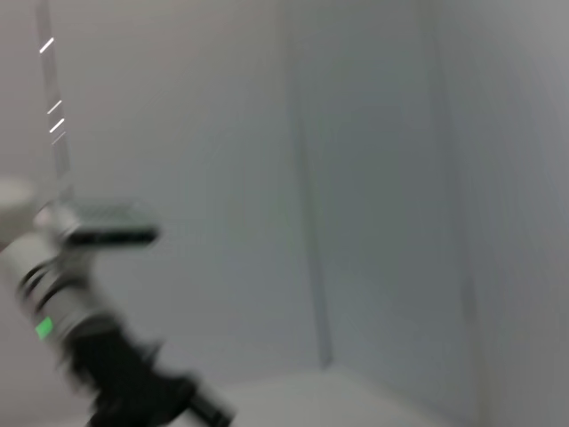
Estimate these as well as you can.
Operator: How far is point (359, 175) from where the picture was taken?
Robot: The depth is 32.2 inches.
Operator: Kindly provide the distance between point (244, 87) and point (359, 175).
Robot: It's about 10.1 inches.
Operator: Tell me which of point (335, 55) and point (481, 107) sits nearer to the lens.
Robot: Point (481, 107) is nearer.
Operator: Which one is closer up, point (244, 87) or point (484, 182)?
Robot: The nearer one is point (484, 182).
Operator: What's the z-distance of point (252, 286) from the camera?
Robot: It's roughly 36.2 inches from the lens.
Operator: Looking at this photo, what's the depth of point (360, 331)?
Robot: It's about 34.3 inches away.
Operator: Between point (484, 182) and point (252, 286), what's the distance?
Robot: The distance is about 17.7 inches.
